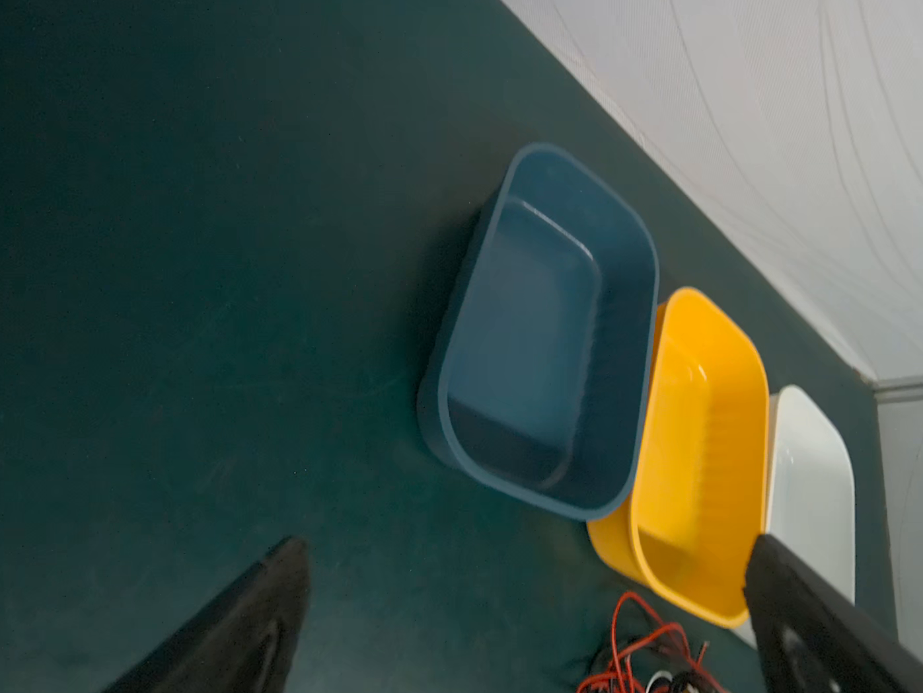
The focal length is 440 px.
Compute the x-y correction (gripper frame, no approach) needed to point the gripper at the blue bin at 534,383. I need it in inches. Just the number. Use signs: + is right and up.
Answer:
[0.3, -4.8]
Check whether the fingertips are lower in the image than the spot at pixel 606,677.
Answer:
no
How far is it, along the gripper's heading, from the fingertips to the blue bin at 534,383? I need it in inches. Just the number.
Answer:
9.3
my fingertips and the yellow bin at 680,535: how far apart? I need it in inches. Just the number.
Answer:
15.0
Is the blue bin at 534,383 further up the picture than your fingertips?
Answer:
yes
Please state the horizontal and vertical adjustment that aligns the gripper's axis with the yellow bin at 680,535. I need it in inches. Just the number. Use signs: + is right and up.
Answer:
[5.7, -10.8]
